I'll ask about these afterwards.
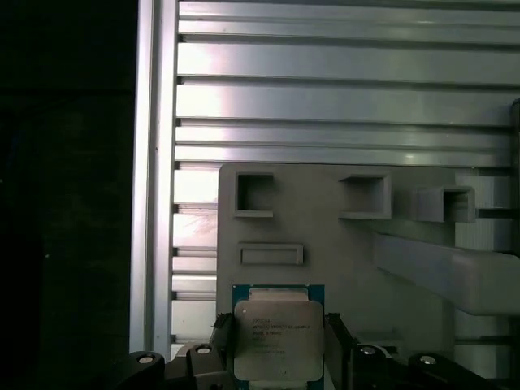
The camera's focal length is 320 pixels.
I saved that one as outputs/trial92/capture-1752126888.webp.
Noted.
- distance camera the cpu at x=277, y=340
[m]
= 0.150
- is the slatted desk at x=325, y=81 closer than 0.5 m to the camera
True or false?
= true
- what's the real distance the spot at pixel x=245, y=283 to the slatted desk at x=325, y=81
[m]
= 0.200
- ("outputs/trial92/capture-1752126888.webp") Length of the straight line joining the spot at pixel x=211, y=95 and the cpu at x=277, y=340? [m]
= 0.227
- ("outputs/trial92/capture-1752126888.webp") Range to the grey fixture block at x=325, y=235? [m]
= 0.291
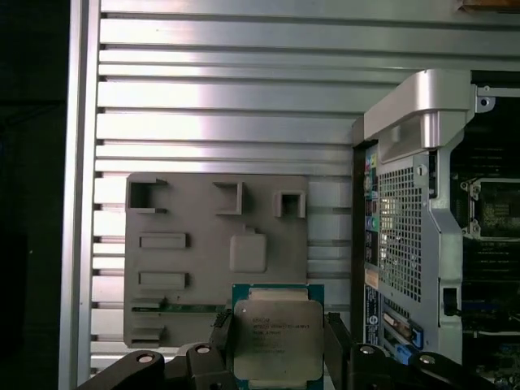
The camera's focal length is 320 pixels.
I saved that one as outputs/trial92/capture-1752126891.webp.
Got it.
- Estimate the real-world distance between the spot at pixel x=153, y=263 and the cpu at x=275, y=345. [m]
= 0.267
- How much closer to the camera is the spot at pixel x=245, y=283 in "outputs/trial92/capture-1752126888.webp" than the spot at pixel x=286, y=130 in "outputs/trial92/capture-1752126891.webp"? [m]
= 0.111
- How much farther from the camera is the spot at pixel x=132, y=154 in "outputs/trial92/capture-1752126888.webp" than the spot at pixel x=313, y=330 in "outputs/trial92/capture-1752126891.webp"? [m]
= 0.965
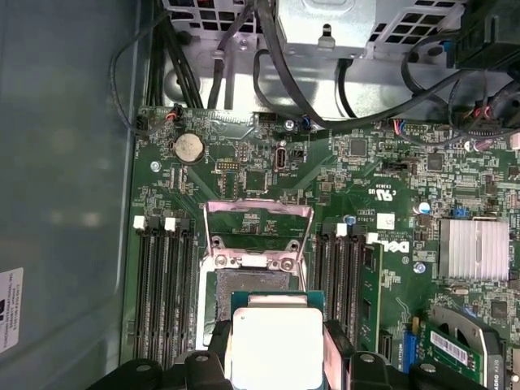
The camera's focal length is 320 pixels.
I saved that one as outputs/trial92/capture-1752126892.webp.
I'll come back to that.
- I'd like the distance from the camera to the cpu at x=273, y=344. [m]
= 0.149
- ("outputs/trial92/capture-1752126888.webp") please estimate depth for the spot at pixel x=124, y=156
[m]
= 1.117
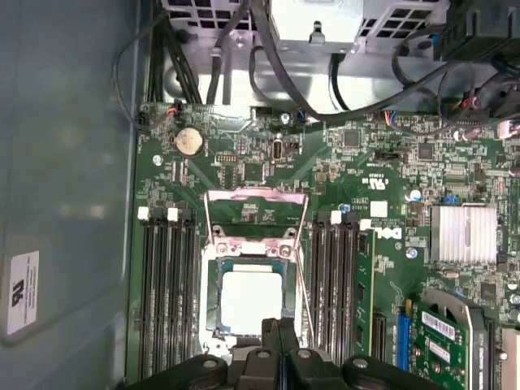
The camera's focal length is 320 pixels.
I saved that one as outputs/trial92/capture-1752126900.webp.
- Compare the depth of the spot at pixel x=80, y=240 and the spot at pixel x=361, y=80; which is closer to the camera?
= spot at pixel x=80, y=240
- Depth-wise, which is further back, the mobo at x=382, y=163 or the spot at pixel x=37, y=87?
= mobo at x=382, y=163
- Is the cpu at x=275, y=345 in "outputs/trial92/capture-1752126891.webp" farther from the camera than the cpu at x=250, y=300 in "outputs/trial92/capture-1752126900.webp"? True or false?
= false
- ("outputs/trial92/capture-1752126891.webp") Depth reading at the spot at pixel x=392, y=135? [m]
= 0.308
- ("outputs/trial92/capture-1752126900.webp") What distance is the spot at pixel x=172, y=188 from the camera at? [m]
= 0.242
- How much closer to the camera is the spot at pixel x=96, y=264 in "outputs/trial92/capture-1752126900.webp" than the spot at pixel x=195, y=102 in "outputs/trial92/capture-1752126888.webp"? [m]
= 0.106
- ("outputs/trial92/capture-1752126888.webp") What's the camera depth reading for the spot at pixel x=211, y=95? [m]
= 0.299
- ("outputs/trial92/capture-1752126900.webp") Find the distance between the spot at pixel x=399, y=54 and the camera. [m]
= 0.267
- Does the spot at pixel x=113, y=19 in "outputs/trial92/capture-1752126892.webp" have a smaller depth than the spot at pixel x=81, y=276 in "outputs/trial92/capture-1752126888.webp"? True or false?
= true
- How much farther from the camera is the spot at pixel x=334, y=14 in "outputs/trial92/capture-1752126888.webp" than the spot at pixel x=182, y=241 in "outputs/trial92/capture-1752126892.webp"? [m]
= 0.075
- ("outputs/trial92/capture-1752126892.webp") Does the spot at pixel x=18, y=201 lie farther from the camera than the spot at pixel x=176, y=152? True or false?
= false
